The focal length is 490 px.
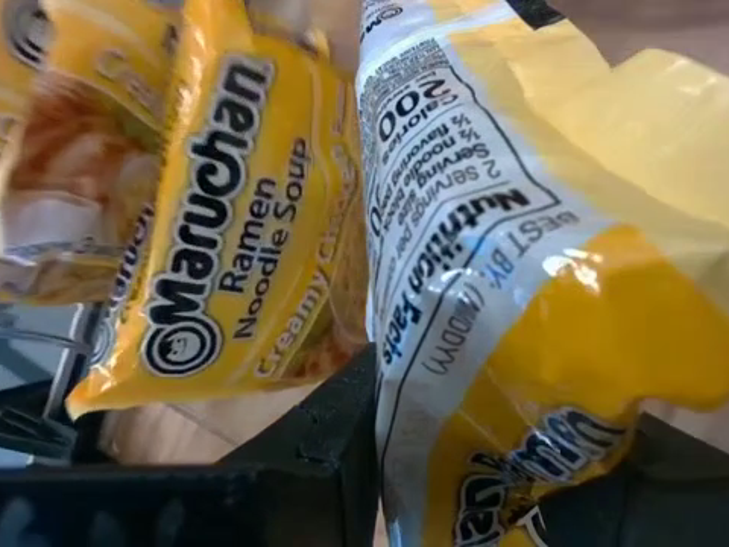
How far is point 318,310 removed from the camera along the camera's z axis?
0.590 feet

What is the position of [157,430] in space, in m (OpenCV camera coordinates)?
(-0.117, 0.089, 0.288)

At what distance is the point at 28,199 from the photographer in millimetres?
145

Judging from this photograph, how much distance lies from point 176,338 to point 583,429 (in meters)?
0.13

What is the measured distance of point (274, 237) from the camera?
0.524 feet

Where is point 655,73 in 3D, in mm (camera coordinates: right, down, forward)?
(42, -29, 67)

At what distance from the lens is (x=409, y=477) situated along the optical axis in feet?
0.25

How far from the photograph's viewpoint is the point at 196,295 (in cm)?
15.5

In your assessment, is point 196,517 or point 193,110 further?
point 193,110

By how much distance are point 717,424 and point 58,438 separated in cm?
32.6

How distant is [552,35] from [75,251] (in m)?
0.14

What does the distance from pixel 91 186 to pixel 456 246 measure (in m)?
0.14

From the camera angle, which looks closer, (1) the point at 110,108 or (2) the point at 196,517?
(2) the point at 196,517

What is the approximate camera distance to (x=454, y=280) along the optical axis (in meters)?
0.06

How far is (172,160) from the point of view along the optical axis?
0.458 feet

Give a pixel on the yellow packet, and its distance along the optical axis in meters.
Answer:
(501, 433), 0.063 meters

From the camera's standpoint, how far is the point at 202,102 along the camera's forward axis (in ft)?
0.46
